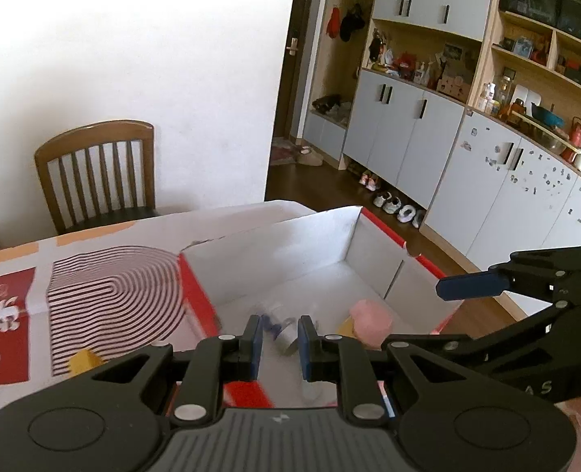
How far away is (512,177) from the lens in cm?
141.2

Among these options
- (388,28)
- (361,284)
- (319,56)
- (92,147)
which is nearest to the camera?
(361,284)

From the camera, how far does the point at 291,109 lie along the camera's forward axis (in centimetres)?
299.4

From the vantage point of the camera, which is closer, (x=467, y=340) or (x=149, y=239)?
(x=467, y=340)

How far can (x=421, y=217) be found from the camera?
6.882ft

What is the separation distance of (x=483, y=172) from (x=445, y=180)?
302mm

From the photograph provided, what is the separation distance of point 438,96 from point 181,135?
1.64m

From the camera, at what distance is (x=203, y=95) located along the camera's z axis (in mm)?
1041

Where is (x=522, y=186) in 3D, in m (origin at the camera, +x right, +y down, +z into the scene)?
(1.346, -0.302, 1.368)

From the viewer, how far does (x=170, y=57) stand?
884 millimetres

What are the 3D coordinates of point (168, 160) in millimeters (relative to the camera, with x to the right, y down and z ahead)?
(-484, -304, 1118)

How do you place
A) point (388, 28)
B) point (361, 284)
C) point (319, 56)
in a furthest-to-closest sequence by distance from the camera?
1. point (319, 56)
2. point (388, 28)
3. point (361, 284)

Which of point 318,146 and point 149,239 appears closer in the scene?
point 149,239

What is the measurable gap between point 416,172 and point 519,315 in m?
1.22

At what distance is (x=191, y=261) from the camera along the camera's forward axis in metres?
0.33

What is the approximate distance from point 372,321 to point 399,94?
2.09 metres

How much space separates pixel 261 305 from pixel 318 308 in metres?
0.08

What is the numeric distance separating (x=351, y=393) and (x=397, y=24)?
8.370 ft

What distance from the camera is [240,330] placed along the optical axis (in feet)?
1.21

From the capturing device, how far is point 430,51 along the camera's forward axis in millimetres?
1921

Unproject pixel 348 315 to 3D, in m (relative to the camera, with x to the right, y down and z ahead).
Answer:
(0.084, 0.112, 0.419)

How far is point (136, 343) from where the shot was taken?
0.32 metres

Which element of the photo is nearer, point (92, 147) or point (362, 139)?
point (92, 147)
